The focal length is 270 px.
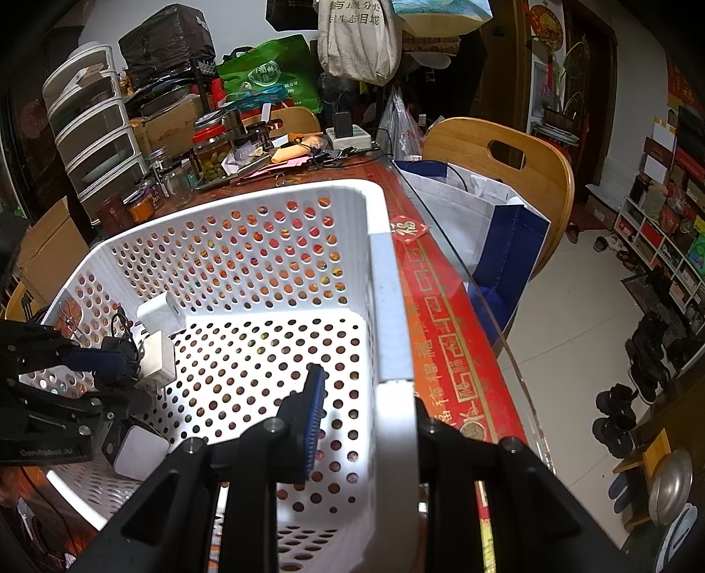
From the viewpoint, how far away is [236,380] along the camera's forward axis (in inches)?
7.99

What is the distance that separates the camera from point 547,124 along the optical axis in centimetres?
114.2

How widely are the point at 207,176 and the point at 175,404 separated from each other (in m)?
0.569

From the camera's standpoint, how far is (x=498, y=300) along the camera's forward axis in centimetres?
49.3

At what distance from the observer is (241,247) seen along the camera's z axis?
0.659 ft

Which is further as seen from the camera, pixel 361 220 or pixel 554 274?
pixel 554 274

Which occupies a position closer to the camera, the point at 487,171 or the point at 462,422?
the point at 462,422

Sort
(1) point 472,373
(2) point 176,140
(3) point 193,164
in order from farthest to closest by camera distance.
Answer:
1. (2) point 176,140
2. (3) point 193,164
3. (1) point 472,373

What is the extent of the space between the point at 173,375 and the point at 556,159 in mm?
600

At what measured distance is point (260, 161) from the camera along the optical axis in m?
0.517

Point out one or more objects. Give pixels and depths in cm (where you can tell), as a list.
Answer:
- wooden chair [507, 163]
- power strip [352, 141]: 56.3 cm
- table [441, 309]: 24.8 cm
- white perforated basket [273, 212]: 18.0 cm

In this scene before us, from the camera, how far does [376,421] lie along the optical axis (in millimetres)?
66

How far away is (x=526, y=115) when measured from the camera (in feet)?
4.053

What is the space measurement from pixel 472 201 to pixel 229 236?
381mm

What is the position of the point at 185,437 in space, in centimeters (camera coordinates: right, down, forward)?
(-13.6, 11.2, 17.5)

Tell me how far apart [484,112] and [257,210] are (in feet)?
6.733

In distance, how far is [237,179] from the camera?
0.529 meters

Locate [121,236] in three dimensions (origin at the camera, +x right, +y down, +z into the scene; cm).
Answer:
(-22.7, -6.7, 19.3)
